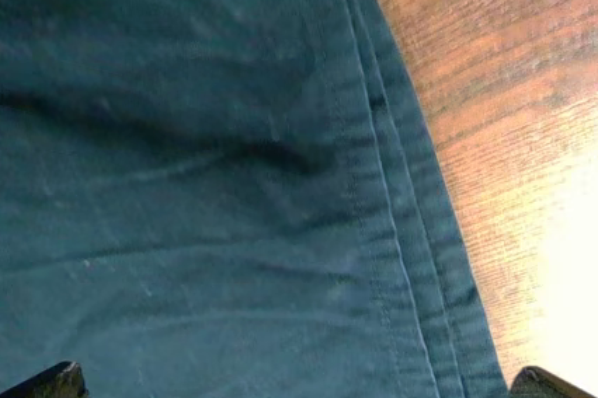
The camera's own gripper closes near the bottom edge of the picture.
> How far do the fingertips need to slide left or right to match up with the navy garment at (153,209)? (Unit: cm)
left: 5.5 cm
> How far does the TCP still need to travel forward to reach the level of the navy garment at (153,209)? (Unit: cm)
8.8 cm
